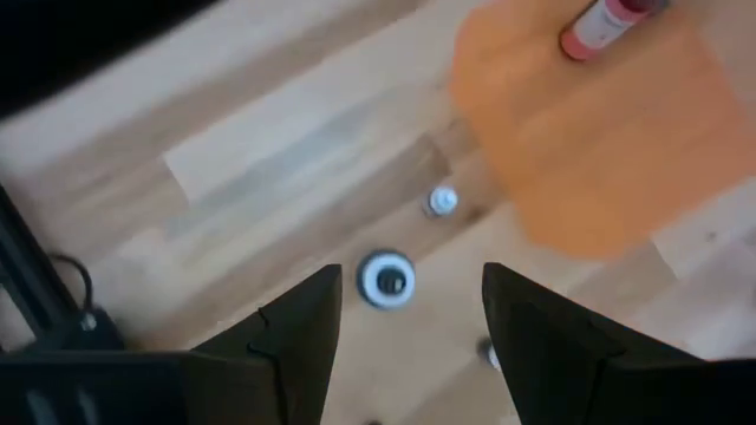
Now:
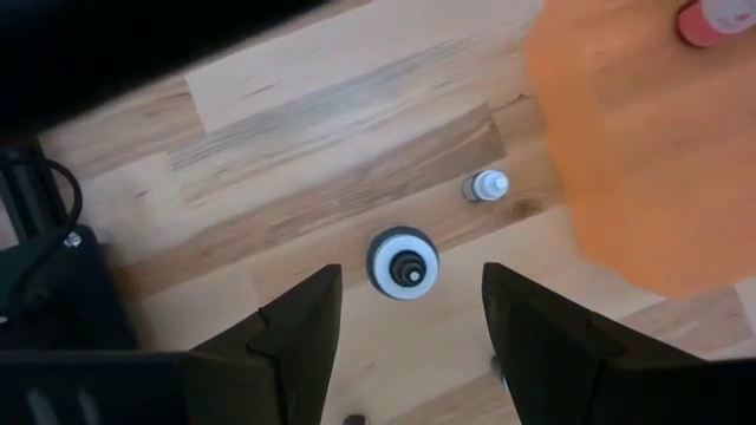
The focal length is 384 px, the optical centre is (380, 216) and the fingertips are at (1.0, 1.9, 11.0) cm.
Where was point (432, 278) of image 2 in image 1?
[411, 285]
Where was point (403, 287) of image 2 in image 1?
[390, 298]
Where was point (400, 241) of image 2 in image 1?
[380, 260]
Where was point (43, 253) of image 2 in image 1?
[63, 340]
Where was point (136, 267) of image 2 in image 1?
[149, 332]
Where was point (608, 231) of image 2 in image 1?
[546, 219]
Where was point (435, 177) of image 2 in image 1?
[397, 202]
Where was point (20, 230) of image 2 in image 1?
[36, 327]
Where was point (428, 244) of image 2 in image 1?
[404, 259]
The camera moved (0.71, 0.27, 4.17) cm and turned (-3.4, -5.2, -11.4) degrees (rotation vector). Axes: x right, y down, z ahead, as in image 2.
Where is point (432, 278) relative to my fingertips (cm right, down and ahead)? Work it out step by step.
Match in image 1: (411, 285)
Lens distortion: small
Without the rotation = (411, 285) rotated by (3.4, 5.2, 11.4) degrees = (434, 271)
Shift in y = 271 − 278 = -7 px, too small to triangulate
Estimated depth ≈ 16.5 cm
Right of the camera = (x − centre x) × depth ÷ focal length = (432 − 380) × 16.5 ÷ 384 = 2.2 cm
Down from the camera = (y − centre y) × depth ÷ focal length = (278 − 216) × 16.5 ÷ 384 = 2.7 cm
Offset = (right, down, depth) − fingertips = (2.2, 2.7, 16.5) − (1.0, 1.9, 11.0) = (1.2, 0.8, 5.5) cm
If I closed now, would that point be between the fingertips? no
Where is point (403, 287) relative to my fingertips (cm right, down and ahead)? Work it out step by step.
Match in image 1: (390, 298)
Lens distortion: small
Without the rotation = (390, 298) rotated by (3.4, 5.2, 11.4) degrees = (410, 279)
Shift in y = 279 − 287 = -8 px, too small to triangulate
Estimated depth ≈ 16.2 cm
Right of the camera = (x − centre x) × depth ÷ focal length = (403 − 380) × 16.2 ÷ 384 = 1.0 cm
Down from the camera = (y − centre y) × depth ÷ focal length = (287 − 216) × 16.2 ÷ 384 = 3.0 cm
Offset = (right, down, depth) − fingertips = (1.0, 3.0, 16.2) − (1.0, 1.9, 11.0) = (0.0, 1.1, 5.2) cm
If I closed now, would that point be between the fingertips? no
